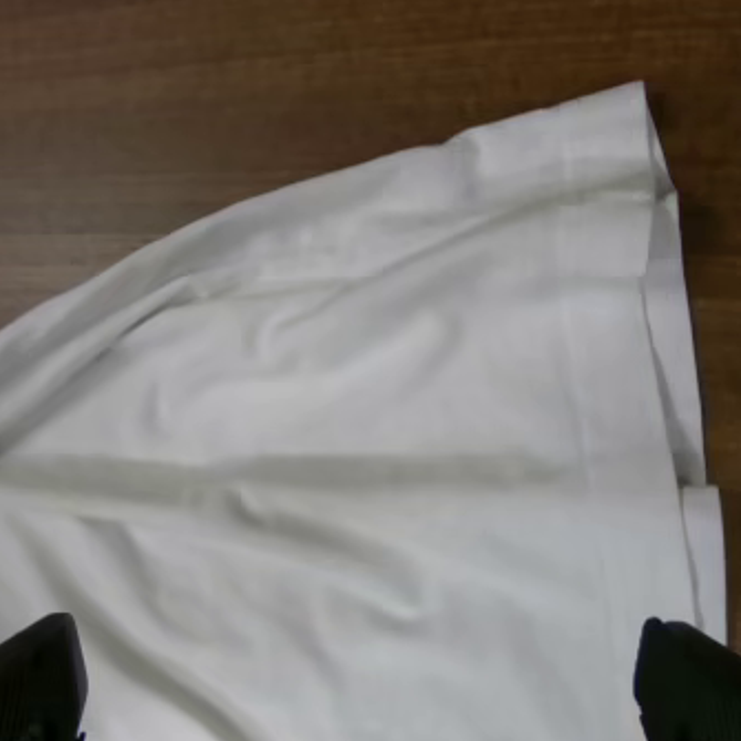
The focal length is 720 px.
lateral delta fingertips to the limp white garment at [317, 454]
Answer in mm. -> 21mm to the left.
Along the approach direction, how far must the gripper still advance to reach the limp white garment at [317, 454], in mm? -> 146mm.
